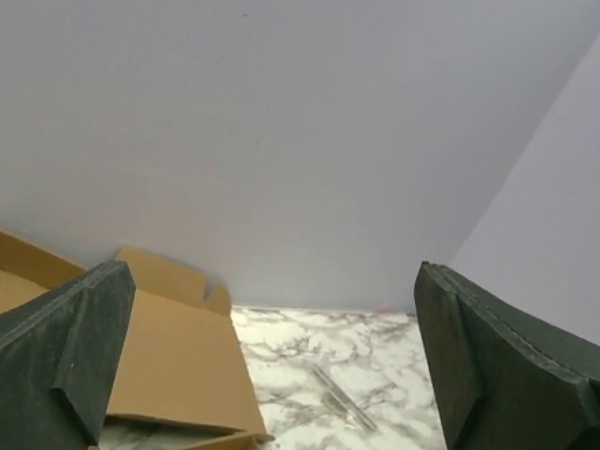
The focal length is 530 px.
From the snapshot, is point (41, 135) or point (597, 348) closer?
point (597, 348)

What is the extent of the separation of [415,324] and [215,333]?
1.648 feet

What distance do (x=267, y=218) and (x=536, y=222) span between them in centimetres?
51.3

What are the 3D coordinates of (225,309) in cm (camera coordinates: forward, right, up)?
(94.5, -13.2, -14.8)

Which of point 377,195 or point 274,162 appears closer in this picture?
point 274,162

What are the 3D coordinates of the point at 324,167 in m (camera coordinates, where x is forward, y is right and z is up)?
(0.892, 0.041, 0.096)

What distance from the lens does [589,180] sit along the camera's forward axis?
3.056 feet

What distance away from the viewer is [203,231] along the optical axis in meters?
0.878

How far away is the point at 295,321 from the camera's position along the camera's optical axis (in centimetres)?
102.6

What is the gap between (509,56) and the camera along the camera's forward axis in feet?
2.937

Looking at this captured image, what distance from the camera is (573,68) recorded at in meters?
0.967

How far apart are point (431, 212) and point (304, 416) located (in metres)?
0.466

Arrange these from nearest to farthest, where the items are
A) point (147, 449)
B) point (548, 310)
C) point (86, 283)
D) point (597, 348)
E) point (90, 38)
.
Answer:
point (597, 348)
point (86, 283)
point (90, 38)
point (147, 449)
point (548, 310)

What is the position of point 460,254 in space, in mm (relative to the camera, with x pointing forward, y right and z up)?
(1154, 346, -64)

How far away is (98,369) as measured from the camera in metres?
0.124

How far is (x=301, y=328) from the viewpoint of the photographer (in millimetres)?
1016

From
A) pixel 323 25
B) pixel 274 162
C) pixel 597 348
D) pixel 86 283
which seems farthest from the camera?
pixel 274 162

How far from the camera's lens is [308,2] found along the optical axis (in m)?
0.711

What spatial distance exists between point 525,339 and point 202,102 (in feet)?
2.303

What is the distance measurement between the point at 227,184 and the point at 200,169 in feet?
0.178

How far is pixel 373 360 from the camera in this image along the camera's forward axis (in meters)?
1.022

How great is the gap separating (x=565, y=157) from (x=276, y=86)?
0.567 m

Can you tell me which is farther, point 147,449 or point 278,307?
point 278,307
